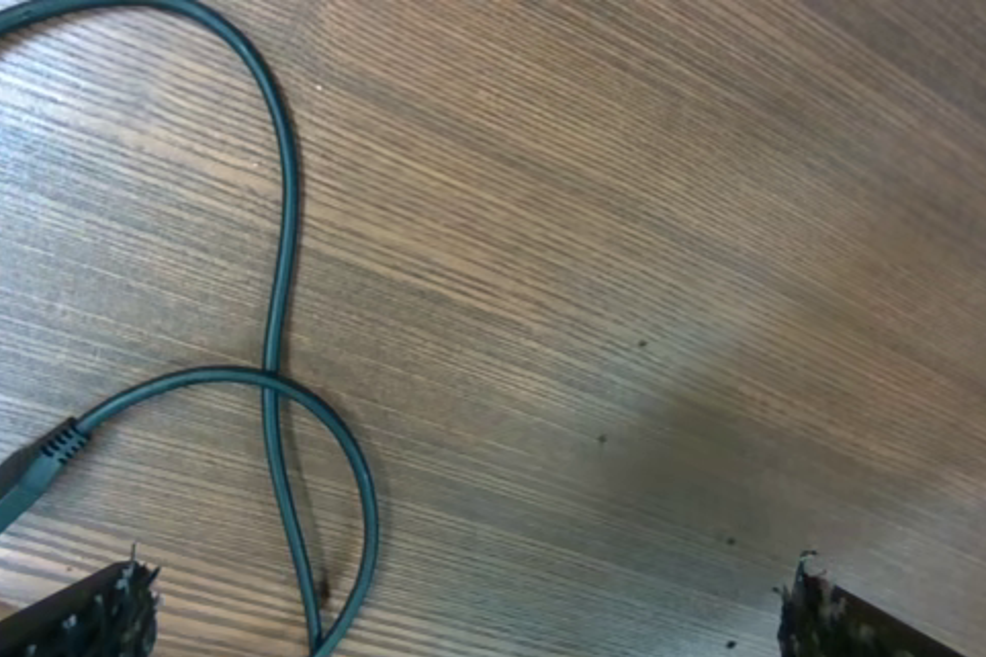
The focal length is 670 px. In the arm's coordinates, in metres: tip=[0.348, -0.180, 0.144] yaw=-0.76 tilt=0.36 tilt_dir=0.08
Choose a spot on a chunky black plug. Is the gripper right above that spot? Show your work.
Chunky black plug: pixel (15, 484)
Spot straight below the gripper: (371, 382)
Offset right in the image: about -0.113 m
Offset up in the image: about -0.025 m
Image right, in the arm's axes = (cos(yaw), sin(yaw)) = (cos(-0.76), sin(-0.76)) = (0.725, -0.689)
Image up, in the arm's axes = (-sin(yaw), cos(yaw)) = (0.689, 0.725)
Move = offset right * image right + offset up * image up = -0.113 * (0.725, -0.689) + (-0.025) * (0.689, 0.725) = (-0.099, 0.060) m
Goal = tip + move = (0.348, -0.180) + (-0.099, 0.060) = (0.249, -0.120) m
Length of the move = sqrt((-0.099)^2 + 0.060^2) = 0.116 m
Lined up (within 0.02 m)? 0.116 >= 0.02, so no
